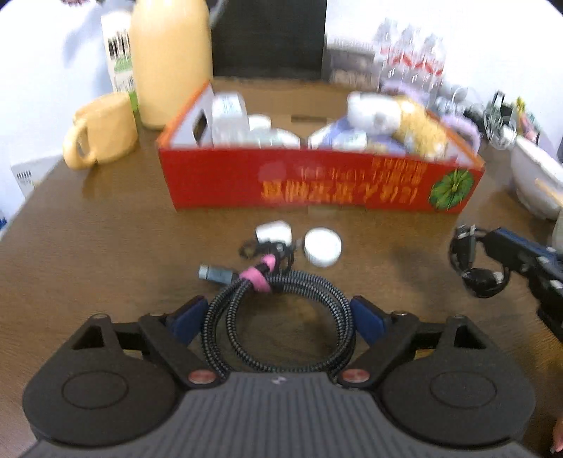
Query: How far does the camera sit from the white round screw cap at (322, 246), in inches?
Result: approximately 8.2 inches
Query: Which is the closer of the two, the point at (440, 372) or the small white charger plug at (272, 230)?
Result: the point at (440, 372)
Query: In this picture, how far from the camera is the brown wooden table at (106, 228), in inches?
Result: approximately 8.8 inches
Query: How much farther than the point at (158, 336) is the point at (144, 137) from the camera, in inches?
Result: approximately 11.2 inches
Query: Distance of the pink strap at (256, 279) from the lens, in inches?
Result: approximately 6.6 inches
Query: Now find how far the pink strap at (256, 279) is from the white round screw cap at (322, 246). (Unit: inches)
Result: approximately 2.7 inches
